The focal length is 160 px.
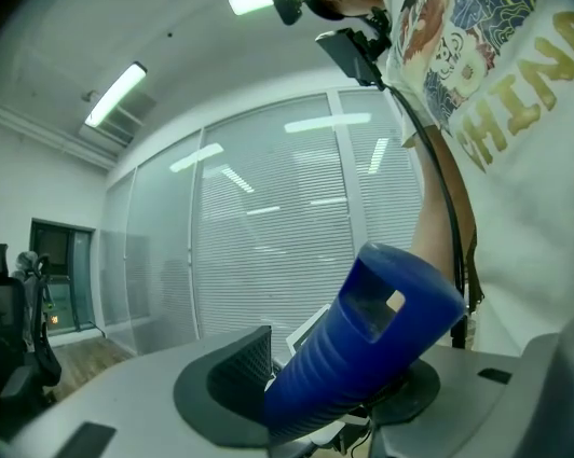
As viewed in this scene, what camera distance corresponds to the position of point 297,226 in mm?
1021

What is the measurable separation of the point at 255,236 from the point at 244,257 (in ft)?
0.517

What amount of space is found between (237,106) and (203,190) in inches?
35.39

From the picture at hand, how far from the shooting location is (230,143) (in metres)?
1.329

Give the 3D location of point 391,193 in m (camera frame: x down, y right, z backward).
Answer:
(-0.239, 0.646, -0.900)

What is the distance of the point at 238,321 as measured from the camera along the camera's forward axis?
1007 mm

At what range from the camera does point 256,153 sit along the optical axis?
1.227 metres

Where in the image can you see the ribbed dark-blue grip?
(358,343)

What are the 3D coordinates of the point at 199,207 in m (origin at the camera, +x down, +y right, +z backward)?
(-0.186, -0.721, -1.276)

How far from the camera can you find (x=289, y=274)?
3.197 feet

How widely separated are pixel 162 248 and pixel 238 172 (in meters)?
0.983

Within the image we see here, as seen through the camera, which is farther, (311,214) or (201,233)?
(201,233)

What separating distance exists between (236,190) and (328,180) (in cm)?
66.5

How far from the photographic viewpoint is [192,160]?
1.419 metres

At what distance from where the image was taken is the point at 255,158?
3.994 feet

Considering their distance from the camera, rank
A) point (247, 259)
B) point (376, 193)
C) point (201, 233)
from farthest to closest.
point (201, 233), point (247, 259), point (376, 193)

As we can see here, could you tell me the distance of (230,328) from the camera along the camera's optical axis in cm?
101.6

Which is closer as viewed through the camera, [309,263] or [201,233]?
[309,263]
